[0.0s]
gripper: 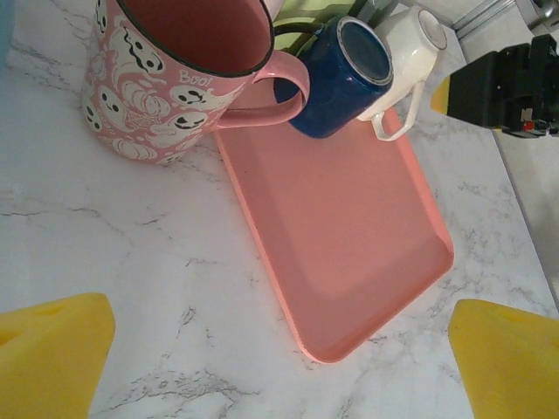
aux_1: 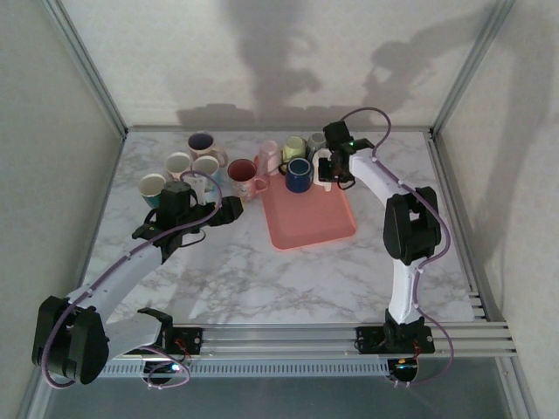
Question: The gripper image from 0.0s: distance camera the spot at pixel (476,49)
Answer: 74.1 cm.

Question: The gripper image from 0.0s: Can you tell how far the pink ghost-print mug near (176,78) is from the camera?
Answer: 16.2 cm.

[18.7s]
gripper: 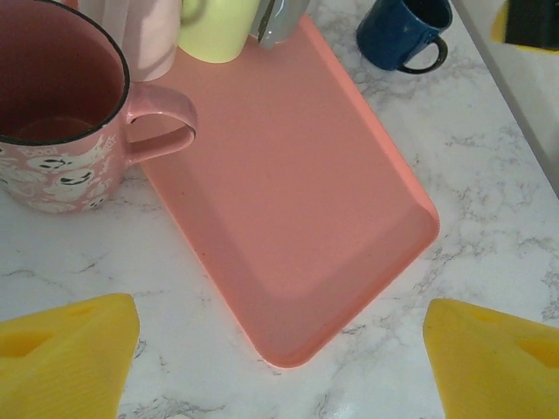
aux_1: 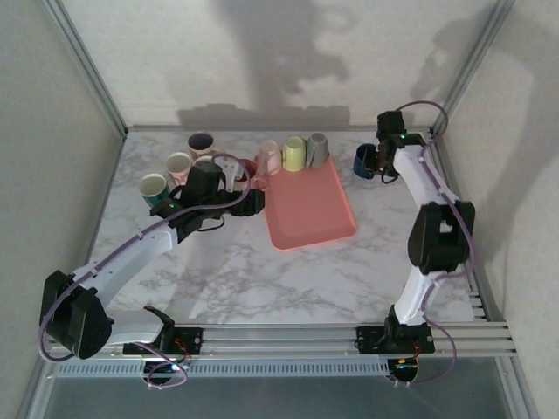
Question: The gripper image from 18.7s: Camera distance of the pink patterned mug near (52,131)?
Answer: 26.3 cm.

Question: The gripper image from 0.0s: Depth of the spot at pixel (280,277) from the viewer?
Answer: 28.4 cm.

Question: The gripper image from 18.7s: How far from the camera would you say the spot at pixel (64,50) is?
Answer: 19.9 cm.

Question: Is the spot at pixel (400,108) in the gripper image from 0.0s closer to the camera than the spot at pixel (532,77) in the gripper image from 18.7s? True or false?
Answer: True.

